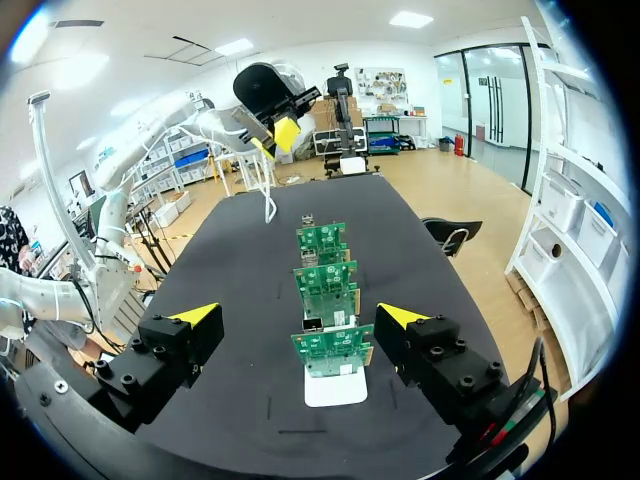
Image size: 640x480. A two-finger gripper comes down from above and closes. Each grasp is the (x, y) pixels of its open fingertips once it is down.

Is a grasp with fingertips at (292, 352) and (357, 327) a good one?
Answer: No

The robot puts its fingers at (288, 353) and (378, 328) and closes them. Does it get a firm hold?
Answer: Yes

